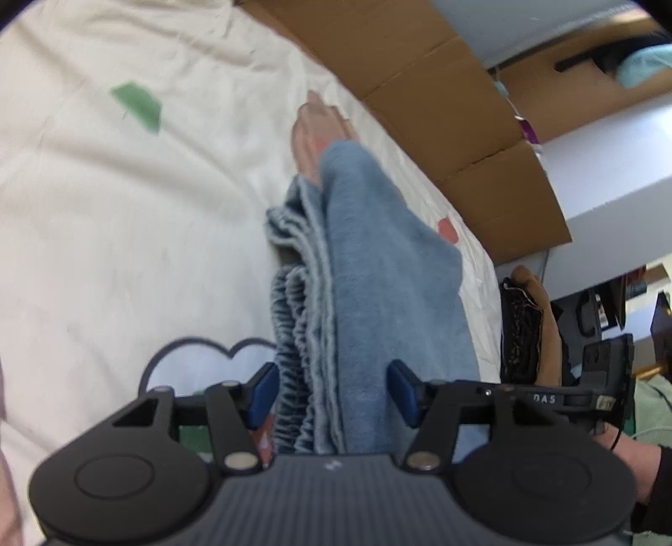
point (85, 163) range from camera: 11.4 centimeters
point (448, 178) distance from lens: 50.8 centimeters
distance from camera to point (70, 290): 10.2 centimeters
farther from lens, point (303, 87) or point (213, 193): Point (303, 87)
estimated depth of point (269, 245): 19.4 centimeters
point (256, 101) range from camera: 22.5 centimeters
